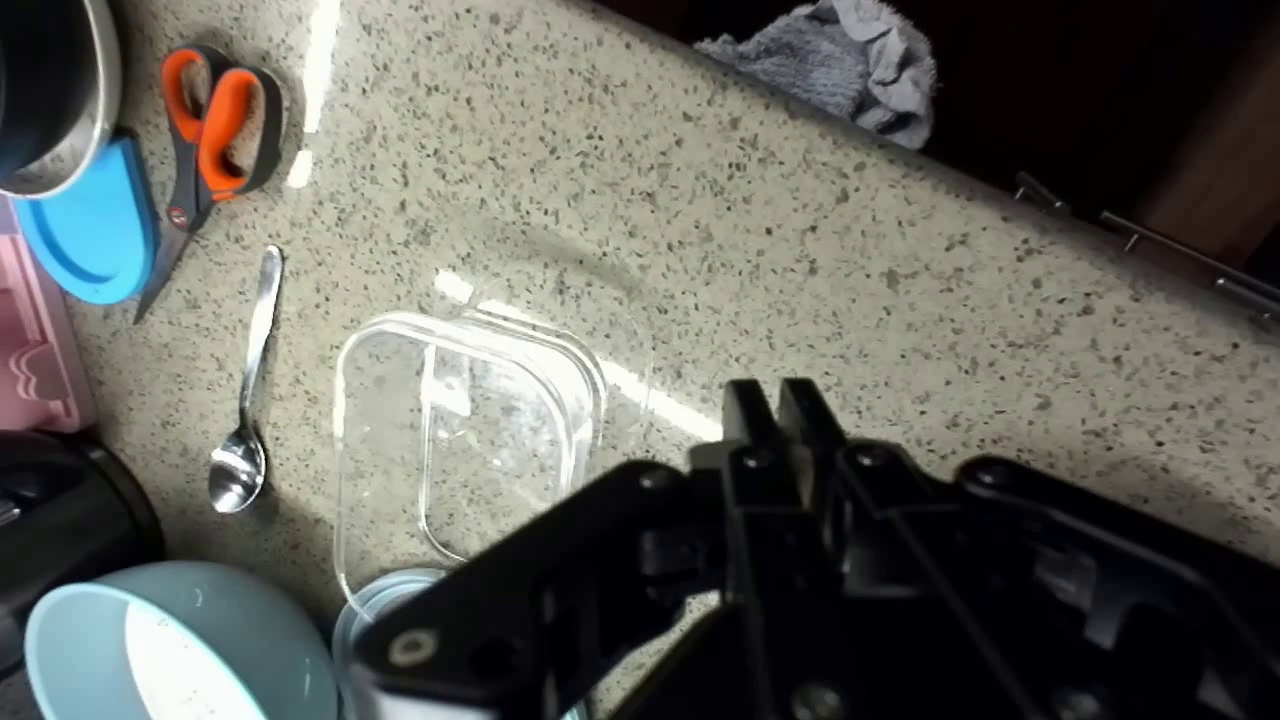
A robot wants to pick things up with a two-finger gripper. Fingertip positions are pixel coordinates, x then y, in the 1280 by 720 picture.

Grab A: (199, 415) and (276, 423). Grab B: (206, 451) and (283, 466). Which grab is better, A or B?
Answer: B

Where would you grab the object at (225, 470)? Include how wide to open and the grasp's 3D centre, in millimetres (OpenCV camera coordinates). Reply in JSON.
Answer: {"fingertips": [[201, 451], [292, 480]], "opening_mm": 73, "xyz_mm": [-257, 68, 475]}

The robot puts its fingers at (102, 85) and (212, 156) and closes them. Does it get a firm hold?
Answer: No

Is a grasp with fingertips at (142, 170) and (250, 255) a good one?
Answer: No

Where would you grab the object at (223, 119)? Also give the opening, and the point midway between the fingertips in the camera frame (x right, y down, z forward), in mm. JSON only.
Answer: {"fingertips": [[187, 38], [251, 205]], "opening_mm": 88, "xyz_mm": [-227, -127, 393]}

